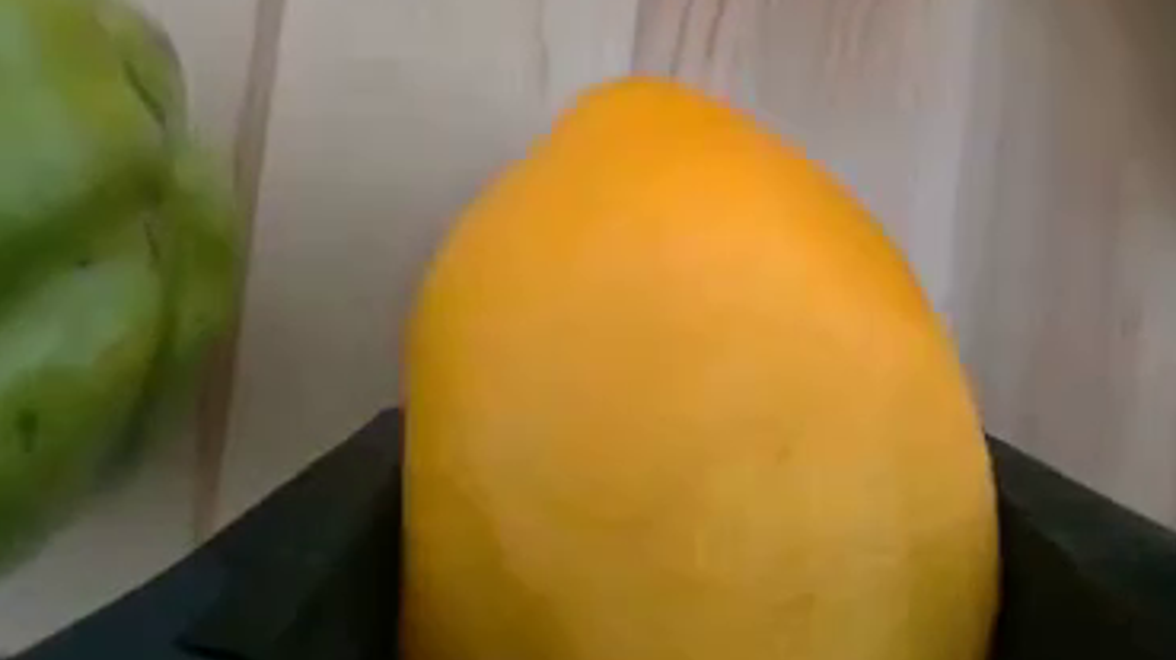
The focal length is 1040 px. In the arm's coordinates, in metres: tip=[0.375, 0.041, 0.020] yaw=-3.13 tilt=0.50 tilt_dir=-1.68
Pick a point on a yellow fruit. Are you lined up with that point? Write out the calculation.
Yellow fruit: at (696, 435)
Spot straight below the gripper: (665, 463)
Offset right in the picture ~ -0.004 m
Offset up in the picture ~ 0.004 m
Picture right, in the arm's axes = (cos(yaw), sin(yaw)) = (cos(-3.13), sin(-3.13)) = (-1.000, -0.012)
Picture up, in the arm's axes = (-sin(yaw), cos(yaw)) = (0.012, -1.000)
Move = offset right * picture right + offset up * picture up = -0.004 * (-1.000, -0.012) + 0.004 * (0.012, -1.000) = (0.004, -0.004) m
Target = tip + move = (0.375, 0.041) + (0.004, -0.004) = (0.379, 0.037) m
Distance to move = sqrt(0.004**2 + (-0.004)**2) = 0.006 m
Lined up (within 0.02 m)? 0.006 < 0.02, so yes
